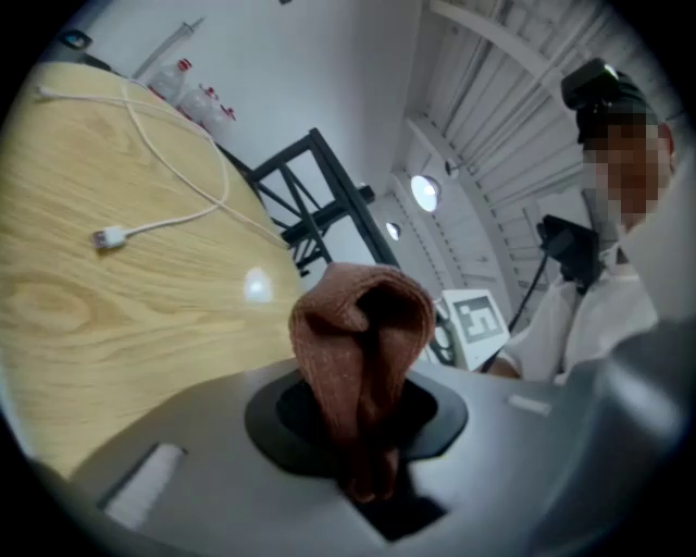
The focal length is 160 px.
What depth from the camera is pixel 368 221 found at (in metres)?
0.603

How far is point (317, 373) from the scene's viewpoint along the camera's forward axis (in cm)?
5.9

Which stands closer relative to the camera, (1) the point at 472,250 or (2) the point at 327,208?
(2) the point at 327,208

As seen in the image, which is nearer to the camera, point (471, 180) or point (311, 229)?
point (311, 229)

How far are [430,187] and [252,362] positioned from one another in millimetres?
2044

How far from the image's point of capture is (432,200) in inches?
67.10

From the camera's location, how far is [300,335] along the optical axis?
62mm

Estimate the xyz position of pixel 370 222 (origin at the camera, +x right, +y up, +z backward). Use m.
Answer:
(0.081, 0.187, -0.602)

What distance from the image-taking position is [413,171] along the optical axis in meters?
2.953

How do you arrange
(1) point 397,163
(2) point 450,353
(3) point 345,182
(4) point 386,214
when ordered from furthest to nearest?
(4) point 386,214 → (1) point 397,163 → (3) point 345,182 → (2) point 450,353

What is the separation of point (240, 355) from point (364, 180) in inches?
142.62

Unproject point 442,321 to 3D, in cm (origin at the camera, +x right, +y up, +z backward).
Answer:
(9.9, -5.2, -15.9)

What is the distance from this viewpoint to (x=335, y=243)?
3.563 m

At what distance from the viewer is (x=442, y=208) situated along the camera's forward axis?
111.27 inches

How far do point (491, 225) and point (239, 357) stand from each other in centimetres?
265.9

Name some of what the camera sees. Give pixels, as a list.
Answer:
- bunched brown cloth (364, 327)

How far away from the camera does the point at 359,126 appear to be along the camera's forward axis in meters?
1.789

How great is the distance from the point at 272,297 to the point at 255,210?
0.205 metres
